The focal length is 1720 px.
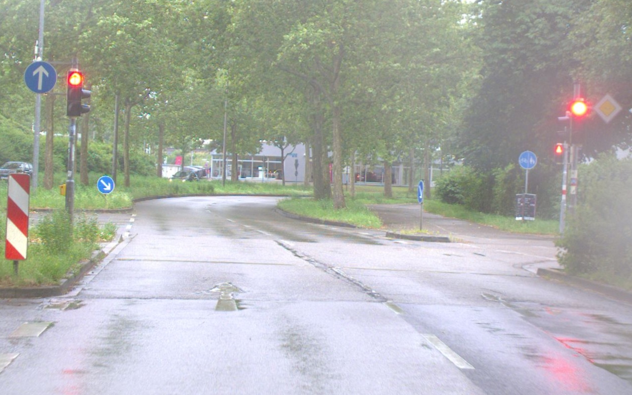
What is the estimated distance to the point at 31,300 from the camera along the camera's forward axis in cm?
1971

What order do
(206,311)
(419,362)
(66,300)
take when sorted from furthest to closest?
(66,300) → (206,311) → (419,362)

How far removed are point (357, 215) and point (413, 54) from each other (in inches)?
739

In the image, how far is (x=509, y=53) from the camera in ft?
218

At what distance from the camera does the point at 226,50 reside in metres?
66.6

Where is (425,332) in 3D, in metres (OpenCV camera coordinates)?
(1.04, 1.28, 16.41)

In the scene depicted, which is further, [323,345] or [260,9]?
[260,9]

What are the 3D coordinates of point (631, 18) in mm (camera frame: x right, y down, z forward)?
(10708, -6017, 58296)

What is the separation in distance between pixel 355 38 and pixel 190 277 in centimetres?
4053

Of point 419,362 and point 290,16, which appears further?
point 290,16

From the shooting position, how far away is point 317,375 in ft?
42.7

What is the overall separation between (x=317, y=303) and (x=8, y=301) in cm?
349

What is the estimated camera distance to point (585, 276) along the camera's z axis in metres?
26.9

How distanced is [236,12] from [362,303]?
49333mm

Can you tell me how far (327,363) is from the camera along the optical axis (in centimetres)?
1372

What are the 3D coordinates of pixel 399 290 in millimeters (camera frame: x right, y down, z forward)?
(1085, 1208, 22381)

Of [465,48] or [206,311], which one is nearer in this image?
[206,311]

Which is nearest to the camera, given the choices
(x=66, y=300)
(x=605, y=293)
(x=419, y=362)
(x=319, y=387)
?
(x=319, y=387)

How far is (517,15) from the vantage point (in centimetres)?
6850

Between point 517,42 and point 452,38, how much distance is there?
3.52 meters

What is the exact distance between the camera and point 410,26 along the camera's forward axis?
211 ft

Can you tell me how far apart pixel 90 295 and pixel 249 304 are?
6.84 feet

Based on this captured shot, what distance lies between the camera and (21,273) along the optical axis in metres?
20.1
